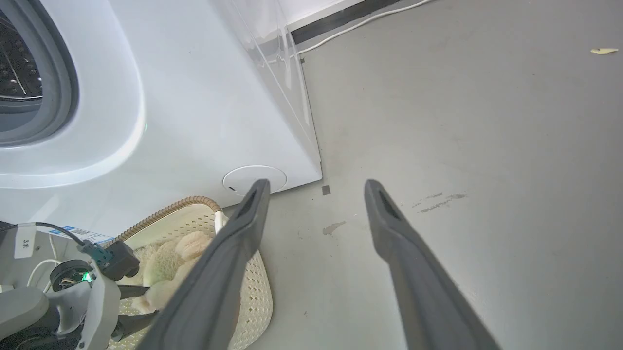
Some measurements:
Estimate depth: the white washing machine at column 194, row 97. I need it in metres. About 0.266 metres from the camera.
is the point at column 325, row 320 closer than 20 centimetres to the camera no
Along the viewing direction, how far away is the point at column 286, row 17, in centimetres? 73.7 centimetres.
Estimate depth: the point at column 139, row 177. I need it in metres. The point at column 139, row 177 sits about 0.373 metres away.
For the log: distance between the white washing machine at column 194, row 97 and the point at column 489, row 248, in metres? 0.455 metres or so.
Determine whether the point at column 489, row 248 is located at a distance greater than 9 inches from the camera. yes
